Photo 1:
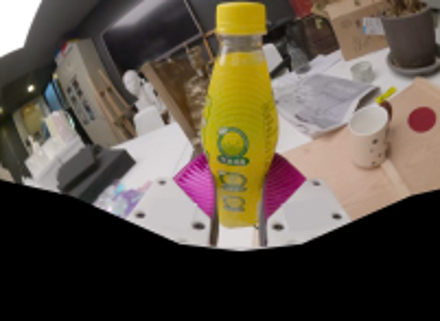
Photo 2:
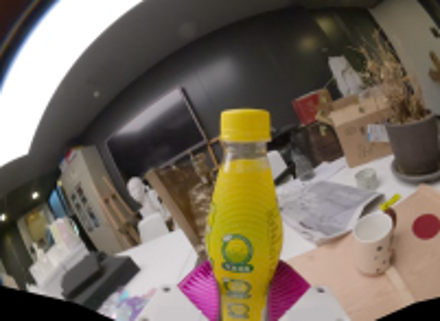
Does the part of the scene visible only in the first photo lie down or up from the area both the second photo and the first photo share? Down.
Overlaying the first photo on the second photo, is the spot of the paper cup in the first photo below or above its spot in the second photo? Above.
